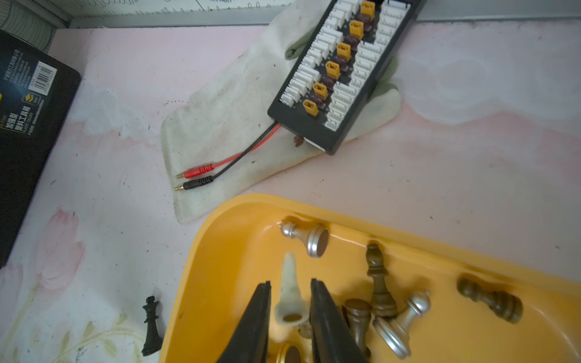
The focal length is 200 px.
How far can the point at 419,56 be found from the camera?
17.1 cm

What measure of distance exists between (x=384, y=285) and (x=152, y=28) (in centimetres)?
41.9

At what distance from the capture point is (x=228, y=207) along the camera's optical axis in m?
0.13

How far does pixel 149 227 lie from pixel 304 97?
0.22 meters

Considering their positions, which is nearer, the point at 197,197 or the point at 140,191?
the point at 197,197

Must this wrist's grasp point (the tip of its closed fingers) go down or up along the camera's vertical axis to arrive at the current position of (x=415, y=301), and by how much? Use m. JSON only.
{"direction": "down", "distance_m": 0.026}

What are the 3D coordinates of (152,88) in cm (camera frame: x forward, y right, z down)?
(28.0, -18.6, -11.4)

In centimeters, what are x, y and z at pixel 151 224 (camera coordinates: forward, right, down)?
(24.0, -16.1, 5.2)

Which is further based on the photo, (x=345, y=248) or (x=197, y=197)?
(x=197, y=197)

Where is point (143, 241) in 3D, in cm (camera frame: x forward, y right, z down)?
(24.0, -17.0, 7.1)

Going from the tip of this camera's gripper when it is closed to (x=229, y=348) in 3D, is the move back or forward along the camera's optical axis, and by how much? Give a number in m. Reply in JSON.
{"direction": "back", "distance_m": 0.036}

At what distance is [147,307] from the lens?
0.21 meters

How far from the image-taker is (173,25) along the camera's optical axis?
11.95 inches

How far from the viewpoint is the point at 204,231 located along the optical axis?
0.440 feet

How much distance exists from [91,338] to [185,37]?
36.9 cm

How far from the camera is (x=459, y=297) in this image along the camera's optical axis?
0.437 feet

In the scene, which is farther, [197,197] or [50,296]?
[50,296]

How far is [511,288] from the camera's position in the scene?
0.402 feet

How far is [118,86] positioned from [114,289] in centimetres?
26.5

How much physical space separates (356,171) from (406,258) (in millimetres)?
70

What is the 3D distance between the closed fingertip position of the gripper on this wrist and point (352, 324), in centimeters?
7.8

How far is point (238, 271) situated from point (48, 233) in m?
0.34

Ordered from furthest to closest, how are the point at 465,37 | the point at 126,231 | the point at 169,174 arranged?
the point at 126,231, the point at 169,174, the point at 465,37

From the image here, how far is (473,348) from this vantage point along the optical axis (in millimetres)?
127

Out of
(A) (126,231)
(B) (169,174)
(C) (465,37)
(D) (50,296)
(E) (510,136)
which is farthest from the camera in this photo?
(D) (50,296)

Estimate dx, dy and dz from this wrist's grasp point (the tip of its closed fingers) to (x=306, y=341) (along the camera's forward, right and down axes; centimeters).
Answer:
(6.6, 1.5, 7.1)

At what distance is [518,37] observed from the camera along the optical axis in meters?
0.15
